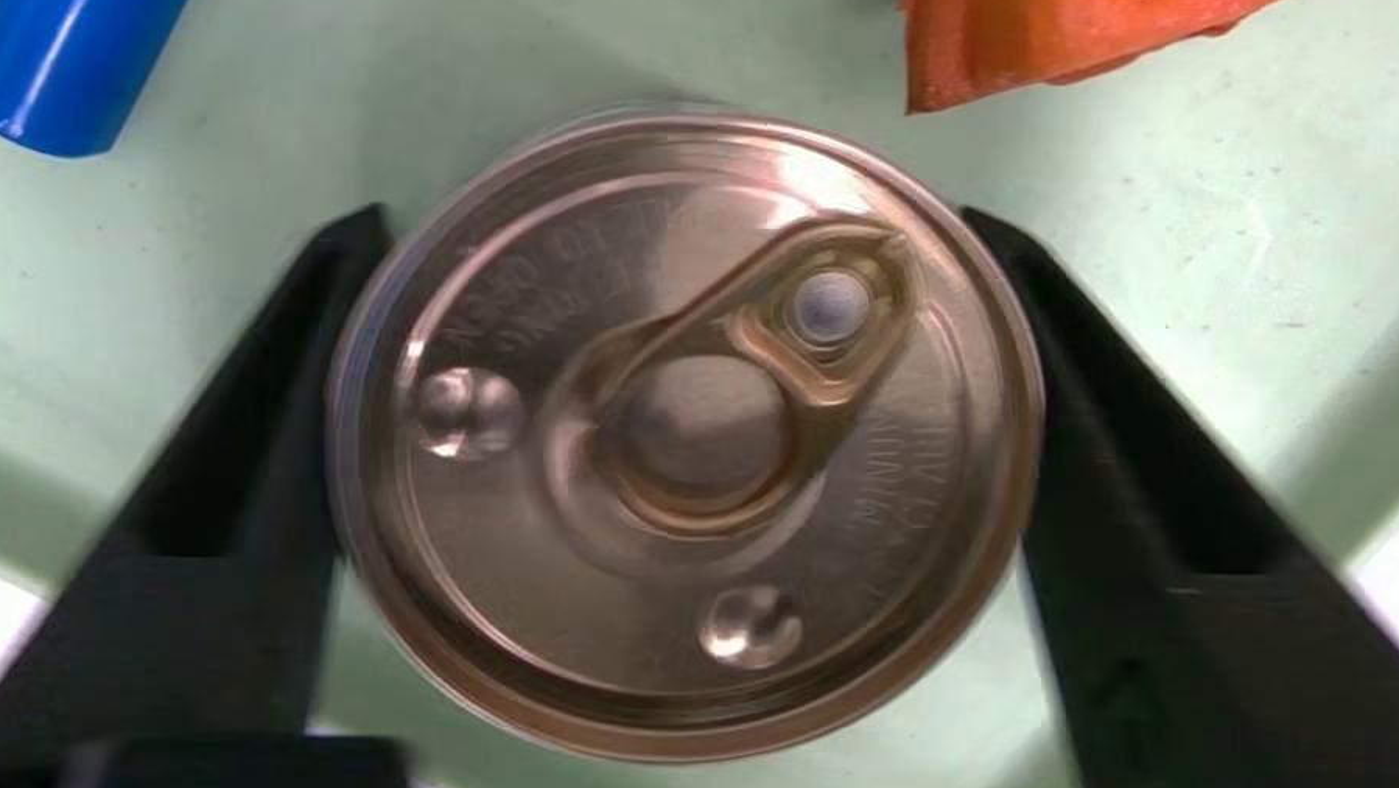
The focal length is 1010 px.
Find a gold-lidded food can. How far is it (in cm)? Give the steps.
Location: (688, 402)
Edges: (330, 436), (1040, 436)
Apparent size = 1040 − 330 = 710 px
Physical size ≈ 6.6 cm
Distance from the camera = focal length × physical size / apparent size = 1010 × 6.6 / 710 = 9.4 cm
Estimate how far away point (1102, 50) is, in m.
0.086
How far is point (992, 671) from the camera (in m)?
0.143
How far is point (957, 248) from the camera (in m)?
0.091
